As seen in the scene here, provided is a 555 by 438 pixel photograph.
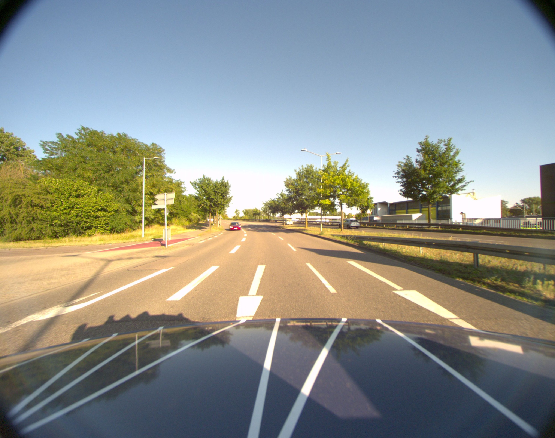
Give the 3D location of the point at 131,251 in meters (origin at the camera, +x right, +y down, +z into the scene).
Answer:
(-9.25, 1.88, 12.23)

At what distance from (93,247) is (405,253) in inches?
793

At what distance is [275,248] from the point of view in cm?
1174

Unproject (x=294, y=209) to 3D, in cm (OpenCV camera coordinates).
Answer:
(269, -196, 3236)

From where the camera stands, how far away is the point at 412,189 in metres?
22.1

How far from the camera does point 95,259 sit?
9.12 meters

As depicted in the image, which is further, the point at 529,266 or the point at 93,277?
the point at 93,277

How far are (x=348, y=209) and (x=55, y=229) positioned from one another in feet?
87.4

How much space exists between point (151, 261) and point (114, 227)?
1734 cm

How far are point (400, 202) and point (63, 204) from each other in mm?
52092

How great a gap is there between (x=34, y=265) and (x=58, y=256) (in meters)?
3.08

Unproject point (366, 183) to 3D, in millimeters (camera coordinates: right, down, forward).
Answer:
(8632, -3716, 19230)

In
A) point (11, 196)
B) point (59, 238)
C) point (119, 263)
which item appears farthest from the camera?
point (59, 238)

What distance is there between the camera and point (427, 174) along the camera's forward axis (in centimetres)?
2085

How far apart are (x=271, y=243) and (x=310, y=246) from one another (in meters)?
3.25

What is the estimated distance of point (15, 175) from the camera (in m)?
28.4

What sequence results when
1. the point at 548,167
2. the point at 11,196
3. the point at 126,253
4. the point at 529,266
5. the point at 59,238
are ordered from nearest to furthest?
the point at 529,266
the point at 126,253
the point at 11,196
the point at 59,238
the point at 548,167

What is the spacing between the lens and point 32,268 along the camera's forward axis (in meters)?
7.31

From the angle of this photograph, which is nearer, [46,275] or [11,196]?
[46,275]

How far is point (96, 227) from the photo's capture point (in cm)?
1935

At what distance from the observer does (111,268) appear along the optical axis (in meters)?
7.28

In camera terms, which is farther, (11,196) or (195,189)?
(195,189)

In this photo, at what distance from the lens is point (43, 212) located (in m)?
16.4
